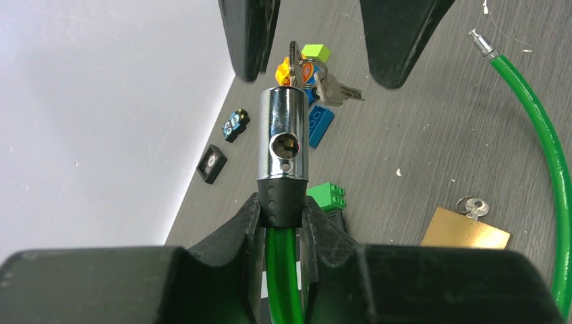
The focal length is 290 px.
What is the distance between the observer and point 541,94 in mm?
286

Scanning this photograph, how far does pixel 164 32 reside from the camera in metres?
0.662

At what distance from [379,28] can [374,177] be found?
0.288m

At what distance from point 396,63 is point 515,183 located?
25.0 cm

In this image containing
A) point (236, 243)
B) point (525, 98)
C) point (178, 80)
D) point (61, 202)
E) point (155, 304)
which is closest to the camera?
point (155, 304)

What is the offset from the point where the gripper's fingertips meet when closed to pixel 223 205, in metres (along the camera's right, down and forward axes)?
(-0.123, 0.068, 0.442)

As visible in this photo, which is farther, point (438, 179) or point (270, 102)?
point (438, 179)

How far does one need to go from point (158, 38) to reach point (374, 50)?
67.1cm

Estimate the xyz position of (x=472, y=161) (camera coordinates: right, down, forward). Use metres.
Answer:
(0.199, -0.001, 0.308)

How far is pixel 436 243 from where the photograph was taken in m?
0.290

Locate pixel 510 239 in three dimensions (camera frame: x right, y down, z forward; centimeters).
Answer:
(20.6, 7.1, 26.4)

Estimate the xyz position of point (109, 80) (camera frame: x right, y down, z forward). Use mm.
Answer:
(-370, -173, 607)

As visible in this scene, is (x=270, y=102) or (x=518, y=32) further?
(x=518, y=32)

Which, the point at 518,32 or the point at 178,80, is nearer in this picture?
the point at 518,32

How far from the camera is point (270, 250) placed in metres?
0.120

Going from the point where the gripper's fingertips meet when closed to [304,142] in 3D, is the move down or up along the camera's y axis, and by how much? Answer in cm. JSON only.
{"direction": "up", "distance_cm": 2.7}

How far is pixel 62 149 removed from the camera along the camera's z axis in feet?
1.875

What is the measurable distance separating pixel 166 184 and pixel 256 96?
1.020ft

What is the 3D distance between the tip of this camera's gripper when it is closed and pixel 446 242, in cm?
21.8

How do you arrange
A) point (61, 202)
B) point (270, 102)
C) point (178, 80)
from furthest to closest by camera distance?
point (178, 80)
point (61, 202)
point (270, 102)

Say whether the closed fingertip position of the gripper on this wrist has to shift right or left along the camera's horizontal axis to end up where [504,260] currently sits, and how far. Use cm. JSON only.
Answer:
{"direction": "right", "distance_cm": 2.8}

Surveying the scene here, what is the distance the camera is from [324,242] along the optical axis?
0.081 m

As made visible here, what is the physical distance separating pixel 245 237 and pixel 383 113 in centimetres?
36.5

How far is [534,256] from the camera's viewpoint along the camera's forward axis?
24.9cm

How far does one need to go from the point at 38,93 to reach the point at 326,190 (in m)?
0.561

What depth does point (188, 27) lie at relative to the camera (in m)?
0.693

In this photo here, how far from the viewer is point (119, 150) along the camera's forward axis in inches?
25.08
